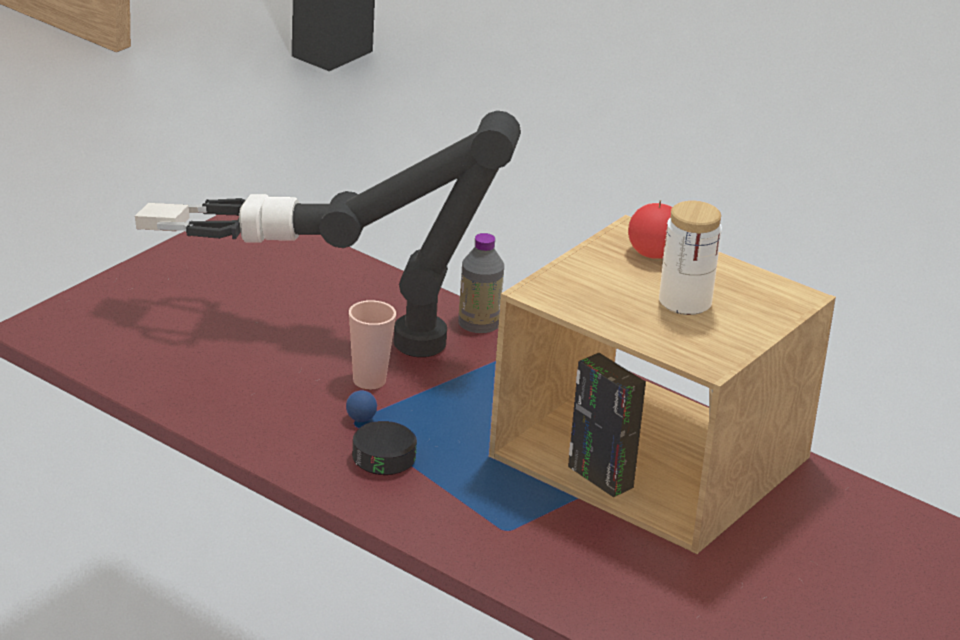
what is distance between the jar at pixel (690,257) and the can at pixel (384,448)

0.48 m.

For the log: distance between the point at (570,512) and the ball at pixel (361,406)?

0.33 m.

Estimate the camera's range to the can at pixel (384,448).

2.98 m.

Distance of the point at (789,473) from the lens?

3.05 m.

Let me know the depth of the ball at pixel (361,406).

3.07 m.

